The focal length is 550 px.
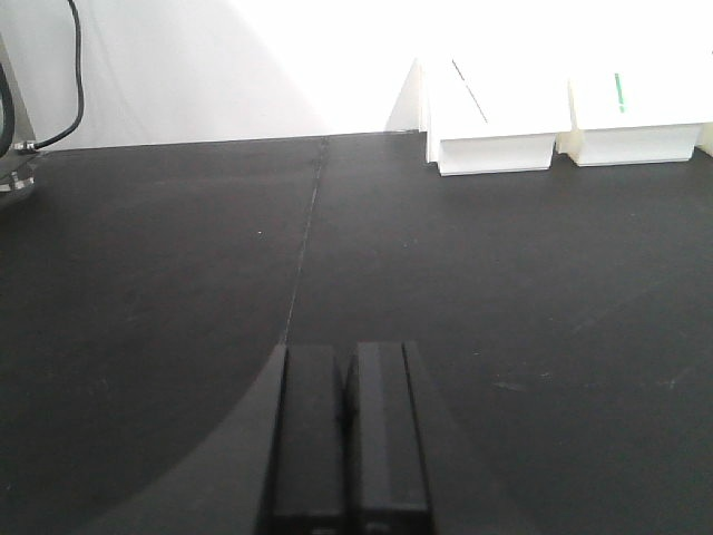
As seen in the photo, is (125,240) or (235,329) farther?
(125,240)

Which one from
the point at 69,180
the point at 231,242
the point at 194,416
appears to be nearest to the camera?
the point at 194,416

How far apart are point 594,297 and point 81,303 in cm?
41.4

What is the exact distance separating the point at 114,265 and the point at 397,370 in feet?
1.575

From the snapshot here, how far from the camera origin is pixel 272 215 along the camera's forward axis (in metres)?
0.600

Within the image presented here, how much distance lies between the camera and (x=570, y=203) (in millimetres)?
570

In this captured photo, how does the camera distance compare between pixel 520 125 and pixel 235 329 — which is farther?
pixel 520 125

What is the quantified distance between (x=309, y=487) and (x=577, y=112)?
628 millimetres

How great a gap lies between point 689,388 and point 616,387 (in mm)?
41

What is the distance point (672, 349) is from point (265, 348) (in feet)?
0.893

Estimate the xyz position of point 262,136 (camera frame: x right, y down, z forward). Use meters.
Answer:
(-0.127, -0.166, 0.856)

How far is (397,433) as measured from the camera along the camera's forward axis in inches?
3.37

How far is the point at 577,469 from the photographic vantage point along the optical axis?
0.934 ft

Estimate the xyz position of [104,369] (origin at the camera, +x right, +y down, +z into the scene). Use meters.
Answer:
(-0.168, 0.089, 0.387)

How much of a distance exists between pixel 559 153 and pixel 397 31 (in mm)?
293

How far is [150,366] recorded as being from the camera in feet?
1.270

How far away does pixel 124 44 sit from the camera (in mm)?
802

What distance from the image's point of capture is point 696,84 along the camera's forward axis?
0.646m

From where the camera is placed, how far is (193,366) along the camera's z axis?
0.383 meters

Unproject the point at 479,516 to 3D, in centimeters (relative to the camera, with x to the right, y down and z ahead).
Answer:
(1.6, 3.3, 6.7)

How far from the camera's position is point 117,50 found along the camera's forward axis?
0.806 meters

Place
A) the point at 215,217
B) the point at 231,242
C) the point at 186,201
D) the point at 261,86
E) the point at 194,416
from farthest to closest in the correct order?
the point at 261,86 → the point at 186,201 → the point at 215,217 → the point at 231,242 → the point at 194,416

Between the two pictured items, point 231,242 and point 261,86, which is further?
point 261,86
